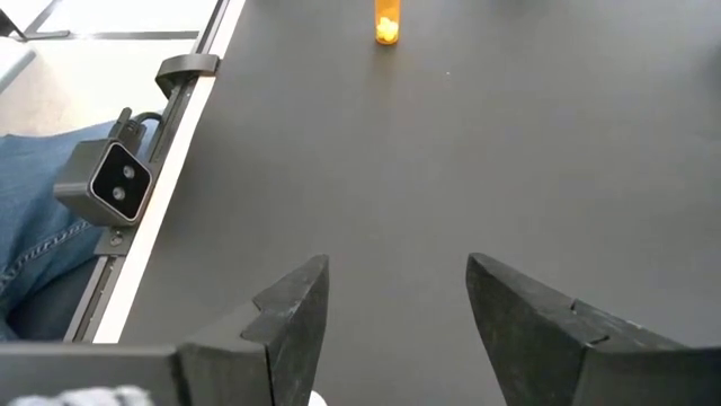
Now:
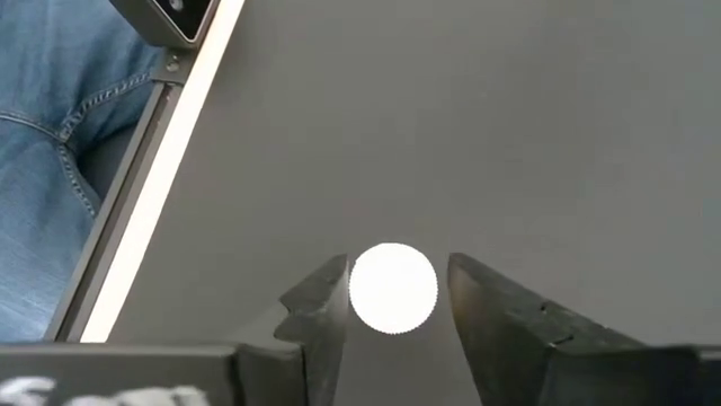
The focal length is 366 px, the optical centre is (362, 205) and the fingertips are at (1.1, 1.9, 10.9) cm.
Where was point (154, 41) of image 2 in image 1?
[98, 222]
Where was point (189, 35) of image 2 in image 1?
[130, 215]
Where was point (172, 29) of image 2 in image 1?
[115, 214]
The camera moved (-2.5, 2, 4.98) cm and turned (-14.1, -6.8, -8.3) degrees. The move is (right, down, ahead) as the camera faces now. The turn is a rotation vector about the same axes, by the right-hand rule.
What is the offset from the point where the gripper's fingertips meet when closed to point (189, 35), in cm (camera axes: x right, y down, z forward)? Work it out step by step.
Same point in image 1: (130, 215)
Lens distortion: small
With the camera's turn undone = (130, 215) rotated by (14.1, 6.8, 8.3) degrees = (188, 96)
Shift in y = 96 − 35 = 61 px
Pixels from centre = 96 − 205 = -109 px
Depth = (focal length × move down − pixels from centre × move ahead) ÷ shift = (366 × 2 − (-109) × 4.98) ÷ 61 = (732 − (-542.82)) ÷ 61 = 1274.82 ÷ 61 = 20.9 cm
Right of the camera = (x − centre x) × depth ÷ focal length = (189 − 362) × 20.9 ÷ 366 = -9.9 cm
Down from the camera = (y − centre y) × depth ÷ focal length = (35 − 205) × 20.9 ÷ 366 = -9.7 cm
From the fingertips = (right, down, depth) − fingertips = (-9.9, -9.7, 20.9) − (1.1, 1.9, 10.9) = (-11.0, -11.6, 10.0) cm
Between the fingers? no
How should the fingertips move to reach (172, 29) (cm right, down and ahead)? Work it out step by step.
Same point in image 1: (115, 214)
Lens distortion: small
With the camera's turn undone = (115, 214) rotated by (14.1, 6.8, 8.3) degrees = (174, 93)
Shift in y = 93 − 29 = 64 px
Pixels from centre = 93 − 205 = -112 px
Depth = (focal length × move down − pixels from centre × move ahead) ÷ shift = (366 × 2 − (-112) × 4.98) ÷ 64 = (732 − (-557.76)) ÷ 64 = 1289.76 ÷ 64 = 20.2 cm
Right of the camera = (x − centre x) × depth ÷ focal length = (172 − 362) × 20.2 ÷ 366 = -10.5 cm
Down from the camera = (y − centre y) × depth ÷ focal length = (29 − 205) × 20.2 ÷ 366 = -9.7 cm
From the fingertips = (right, down, depth) − fingertips = (-10.5, -9.7, 20.2) − (1.1, 1.9, 10.9) = (-11.6, -11.6, 9.3) cm
Between the fingers? no
